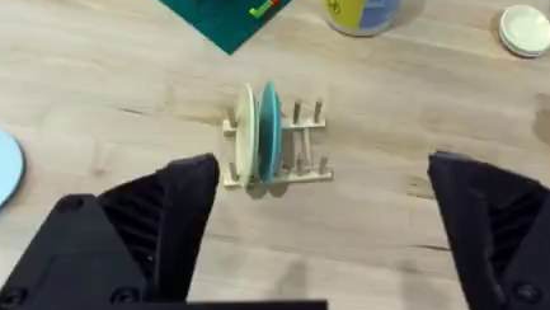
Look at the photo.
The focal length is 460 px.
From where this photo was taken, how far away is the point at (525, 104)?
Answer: 60.7 cm
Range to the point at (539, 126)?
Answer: 59.5 cm
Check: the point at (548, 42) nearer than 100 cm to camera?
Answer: Yes
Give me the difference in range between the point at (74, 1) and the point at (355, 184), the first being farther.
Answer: 8.5 cm
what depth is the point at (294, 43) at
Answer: 63.2 cm
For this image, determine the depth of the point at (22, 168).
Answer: 55.9 cm
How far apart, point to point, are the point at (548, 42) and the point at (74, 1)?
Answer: 66.0 cm
